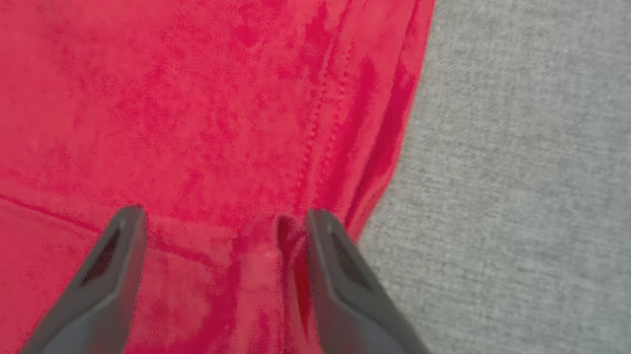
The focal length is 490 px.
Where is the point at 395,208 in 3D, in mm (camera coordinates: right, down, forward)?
(19, 8, 128)

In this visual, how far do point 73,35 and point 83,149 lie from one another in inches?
1.50

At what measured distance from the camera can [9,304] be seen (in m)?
0.12

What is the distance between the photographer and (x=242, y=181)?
12.8 centimetres

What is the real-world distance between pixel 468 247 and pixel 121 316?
83 millimetres

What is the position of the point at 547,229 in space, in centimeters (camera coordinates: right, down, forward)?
(5.3, 1.2, 12.8)

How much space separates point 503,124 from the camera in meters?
0.14

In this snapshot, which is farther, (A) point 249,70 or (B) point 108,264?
(A) point 249,70

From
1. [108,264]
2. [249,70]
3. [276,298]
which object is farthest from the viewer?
[249,70]

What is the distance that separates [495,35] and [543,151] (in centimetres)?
3.5

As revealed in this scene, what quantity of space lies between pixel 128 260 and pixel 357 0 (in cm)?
9.8

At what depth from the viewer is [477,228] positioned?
12.8 cm

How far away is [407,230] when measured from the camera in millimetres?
127

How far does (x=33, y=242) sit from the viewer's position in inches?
4.82

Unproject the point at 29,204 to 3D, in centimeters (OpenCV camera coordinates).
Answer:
(-8.1, 0.8, 12.5)

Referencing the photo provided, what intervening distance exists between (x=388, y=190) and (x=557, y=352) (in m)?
0.05

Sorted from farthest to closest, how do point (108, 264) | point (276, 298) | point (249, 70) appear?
point (249, 70), point (276, 298), point (108, 264)

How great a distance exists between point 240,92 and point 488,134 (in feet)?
0.21

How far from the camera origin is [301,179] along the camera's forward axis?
0.415 ft

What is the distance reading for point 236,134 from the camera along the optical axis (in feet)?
0.43

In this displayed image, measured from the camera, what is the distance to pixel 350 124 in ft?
0.43

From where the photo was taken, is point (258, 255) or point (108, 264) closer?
point (108, 264)
